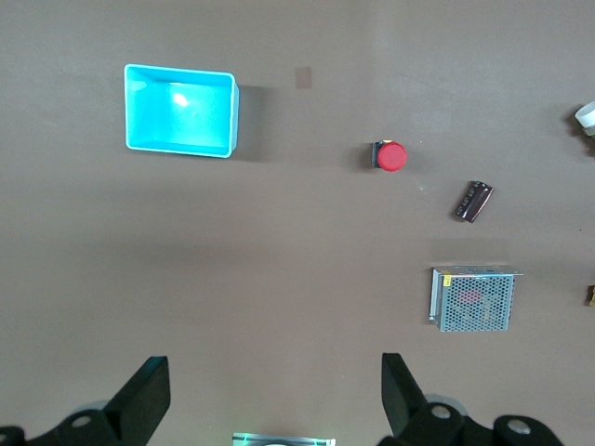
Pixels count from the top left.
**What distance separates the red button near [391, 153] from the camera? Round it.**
47 centimeters.

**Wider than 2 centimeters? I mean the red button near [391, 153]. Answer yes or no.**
Yes.

